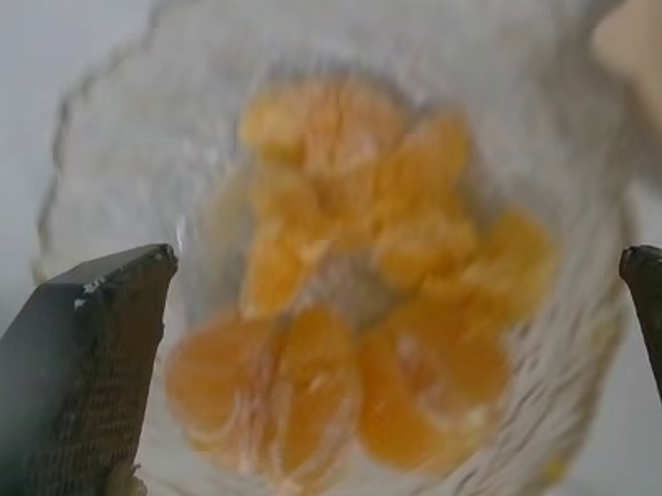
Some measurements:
3D distance between the spot at 340,167 and the orange segments @ 315,376:
8 cm.
camera depth of the spot at 542,235:
22 cm.
the orange segments @ 315,376 distance from viewpoint:
21 cm.
